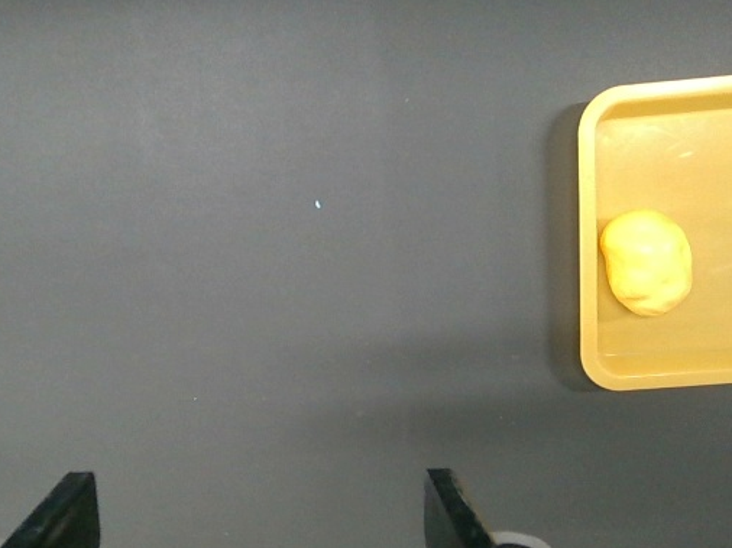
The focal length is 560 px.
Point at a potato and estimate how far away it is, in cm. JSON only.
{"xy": [647, 262], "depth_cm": 46.0}
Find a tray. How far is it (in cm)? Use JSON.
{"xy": [684, 362], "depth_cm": 49.9}
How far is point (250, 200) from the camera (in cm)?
51.3
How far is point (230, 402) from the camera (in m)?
0.54
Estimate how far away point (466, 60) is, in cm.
48.8
